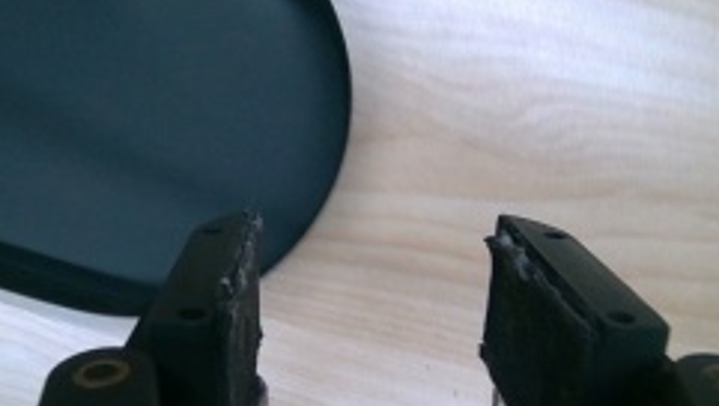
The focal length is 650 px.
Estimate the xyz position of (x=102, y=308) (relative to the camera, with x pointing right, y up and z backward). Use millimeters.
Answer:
(-100, -41, -245)

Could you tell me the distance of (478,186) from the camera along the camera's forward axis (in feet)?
0.848

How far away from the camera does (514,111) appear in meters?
0.259

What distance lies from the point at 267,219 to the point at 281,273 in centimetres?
2.2

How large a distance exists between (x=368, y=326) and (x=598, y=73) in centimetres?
13.4

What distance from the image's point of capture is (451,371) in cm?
25.9

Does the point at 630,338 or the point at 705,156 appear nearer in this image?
the point at 630,338

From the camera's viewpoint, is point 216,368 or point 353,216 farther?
point 353,216

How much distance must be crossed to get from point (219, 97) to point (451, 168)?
0.309 ft

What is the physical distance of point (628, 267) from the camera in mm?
263

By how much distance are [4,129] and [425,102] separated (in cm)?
16.3

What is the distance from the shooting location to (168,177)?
9.75 inches

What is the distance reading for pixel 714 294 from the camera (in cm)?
26.5

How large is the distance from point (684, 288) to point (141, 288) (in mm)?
215

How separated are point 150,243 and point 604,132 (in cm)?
18.2

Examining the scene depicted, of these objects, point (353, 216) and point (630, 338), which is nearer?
point (630, 338)

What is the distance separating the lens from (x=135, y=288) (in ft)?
0.810

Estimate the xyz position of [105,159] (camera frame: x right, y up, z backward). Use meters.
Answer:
(-0.098, 0.017, -0.246)

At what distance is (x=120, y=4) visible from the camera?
9.70 inches

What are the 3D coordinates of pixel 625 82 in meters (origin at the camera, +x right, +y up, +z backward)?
(0.103, 0.047, -0.262)

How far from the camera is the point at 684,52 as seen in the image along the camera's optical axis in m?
0.263
